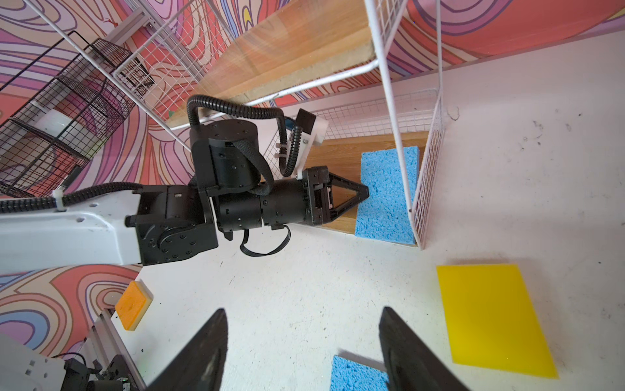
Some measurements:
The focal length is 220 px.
> From the camera's view, which way, left or right, would the gripper need to slide to meet the smooth bright yellow sponge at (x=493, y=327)?
Right.
> The smooth bright yellow sponge gets reached by a sideways scan starting at the image centre if the scan goes which way, right or left?
Right.
